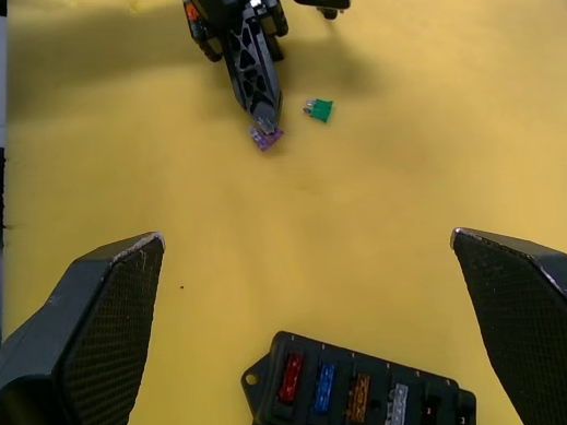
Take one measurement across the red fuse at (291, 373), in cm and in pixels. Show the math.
Actual span ~ 2.0 cm
Edge pixels: (284, 402), (297, 354)
Span in pixels = sqrt((297 - 284)**2 + (402 - 354)**2) = 50 px
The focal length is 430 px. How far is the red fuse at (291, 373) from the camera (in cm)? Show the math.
Depth = focal length * actual span / span in pixels = 430 * 2.0 / 50 = 17.2 cm
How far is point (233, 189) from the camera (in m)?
0.25
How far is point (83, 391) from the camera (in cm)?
6.1
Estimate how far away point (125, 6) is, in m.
0.34
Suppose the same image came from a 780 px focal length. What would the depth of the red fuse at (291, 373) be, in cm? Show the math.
Depth = focal length * actual span / span in pixels = 780 * 2.0 / 50 = 31.2 cm
